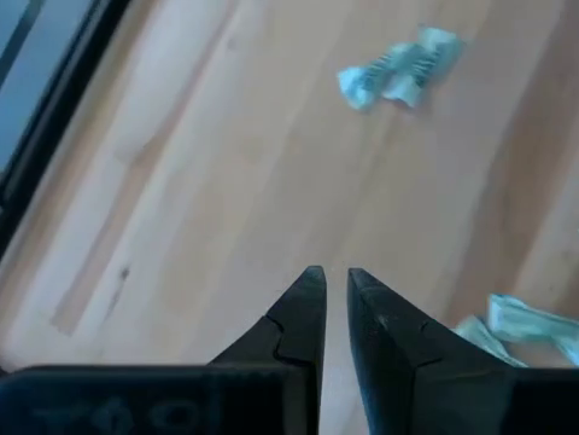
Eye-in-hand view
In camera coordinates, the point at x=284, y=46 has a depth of 29.9cm.
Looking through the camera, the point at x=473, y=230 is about 24.5cm away.
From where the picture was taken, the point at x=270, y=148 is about 28.9cm away.
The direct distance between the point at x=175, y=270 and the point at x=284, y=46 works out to 18.8cm.
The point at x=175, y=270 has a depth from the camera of 29.4cm.
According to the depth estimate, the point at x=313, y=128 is 28.3cm from the camera.
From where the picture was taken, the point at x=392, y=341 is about 6.8cm away.
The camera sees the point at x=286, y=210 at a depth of 27.9cm.
